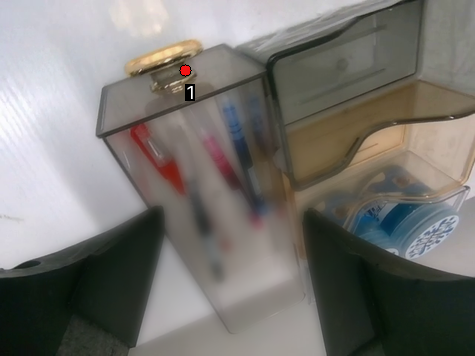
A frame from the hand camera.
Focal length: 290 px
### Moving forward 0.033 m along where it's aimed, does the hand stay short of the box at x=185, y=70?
yep

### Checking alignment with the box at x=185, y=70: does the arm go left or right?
left

